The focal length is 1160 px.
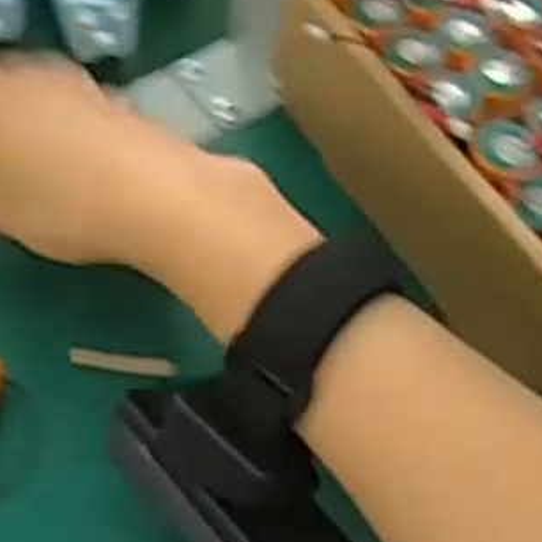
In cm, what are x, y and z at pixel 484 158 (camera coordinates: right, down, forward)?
(6.7, -3.6, 36.7)

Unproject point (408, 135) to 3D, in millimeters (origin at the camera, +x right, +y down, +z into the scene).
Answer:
(45, -45, 381)

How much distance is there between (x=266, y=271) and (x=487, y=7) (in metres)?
0.159

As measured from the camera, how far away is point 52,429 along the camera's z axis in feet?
1.253

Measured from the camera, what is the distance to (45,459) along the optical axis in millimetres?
374

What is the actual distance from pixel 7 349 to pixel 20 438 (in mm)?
35

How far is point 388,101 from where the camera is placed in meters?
0.384

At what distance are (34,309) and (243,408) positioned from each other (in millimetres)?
126

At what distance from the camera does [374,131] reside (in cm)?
39.7

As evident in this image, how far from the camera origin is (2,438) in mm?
381

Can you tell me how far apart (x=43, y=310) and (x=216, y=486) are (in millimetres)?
128

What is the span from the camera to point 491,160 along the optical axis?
0.366 m

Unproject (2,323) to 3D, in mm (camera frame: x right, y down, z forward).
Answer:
(-94, 18, 405)

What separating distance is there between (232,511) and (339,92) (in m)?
0.167

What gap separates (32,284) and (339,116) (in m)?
0.125

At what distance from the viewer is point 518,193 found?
35.7 cm

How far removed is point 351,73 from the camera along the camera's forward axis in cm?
39.5

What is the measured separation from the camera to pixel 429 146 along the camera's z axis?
1.228 ft
